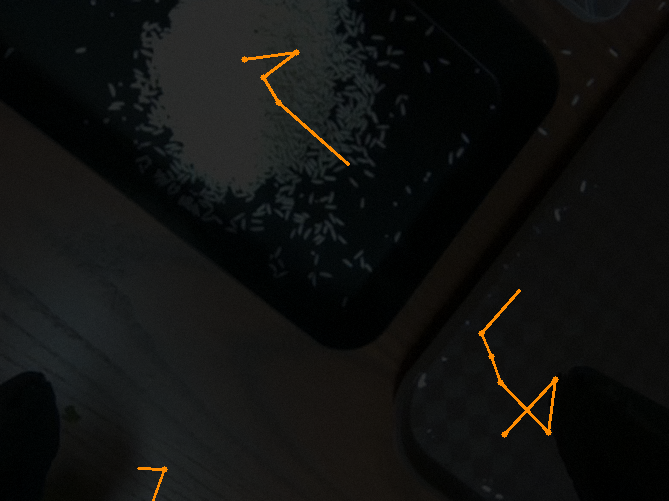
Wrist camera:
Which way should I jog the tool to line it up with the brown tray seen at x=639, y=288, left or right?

Right, that's it.

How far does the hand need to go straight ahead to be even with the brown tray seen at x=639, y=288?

About 0.203m, forward only.

